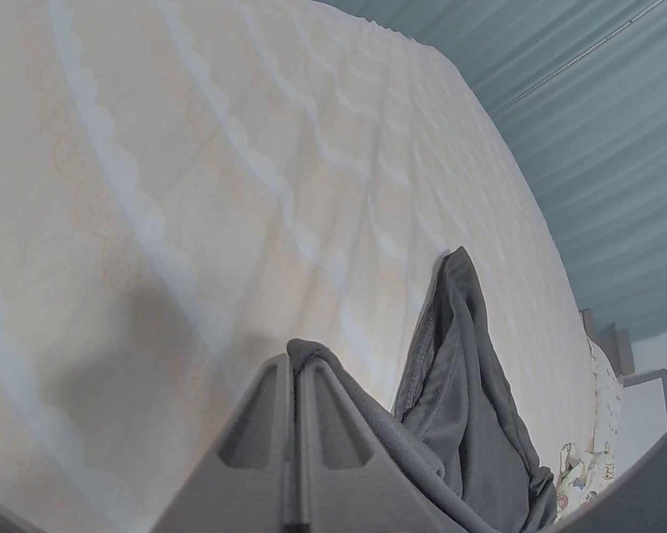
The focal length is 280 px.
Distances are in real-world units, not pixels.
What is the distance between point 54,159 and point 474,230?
41.6 centimetres

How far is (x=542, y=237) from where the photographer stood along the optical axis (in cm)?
81.7

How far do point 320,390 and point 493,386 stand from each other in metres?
0.255

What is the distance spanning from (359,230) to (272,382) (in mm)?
128

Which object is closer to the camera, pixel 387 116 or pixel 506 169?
pixel 387 116

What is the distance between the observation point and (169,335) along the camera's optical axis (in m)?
0.101

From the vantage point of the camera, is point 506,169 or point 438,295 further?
point 506,169

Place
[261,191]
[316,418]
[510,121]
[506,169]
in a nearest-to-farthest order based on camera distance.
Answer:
1. [316,418]
2. [261,191]
3. [506,169]
4. [510,121]

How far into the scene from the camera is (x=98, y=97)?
0.093 m

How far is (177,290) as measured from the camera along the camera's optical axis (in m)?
0.108

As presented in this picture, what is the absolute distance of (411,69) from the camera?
0.454 m

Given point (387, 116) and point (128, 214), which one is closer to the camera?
point (128, 214)

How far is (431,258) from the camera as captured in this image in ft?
0.831

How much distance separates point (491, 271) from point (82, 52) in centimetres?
45.9

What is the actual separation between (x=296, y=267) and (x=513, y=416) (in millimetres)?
322

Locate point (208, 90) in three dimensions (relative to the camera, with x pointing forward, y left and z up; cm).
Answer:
(14.2, 7.8, 11.2)

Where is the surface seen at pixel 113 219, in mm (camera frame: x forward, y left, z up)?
(94, 93, 17)

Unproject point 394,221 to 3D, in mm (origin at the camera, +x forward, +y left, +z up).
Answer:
(227, -51, 37)

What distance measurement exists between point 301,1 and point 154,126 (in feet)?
1.004

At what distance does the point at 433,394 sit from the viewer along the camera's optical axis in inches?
7.63

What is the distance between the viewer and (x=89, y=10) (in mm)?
85

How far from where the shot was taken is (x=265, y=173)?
15.5cm

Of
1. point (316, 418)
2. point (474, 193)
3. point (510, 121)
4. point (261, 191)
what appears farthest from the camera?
point (510, 121)
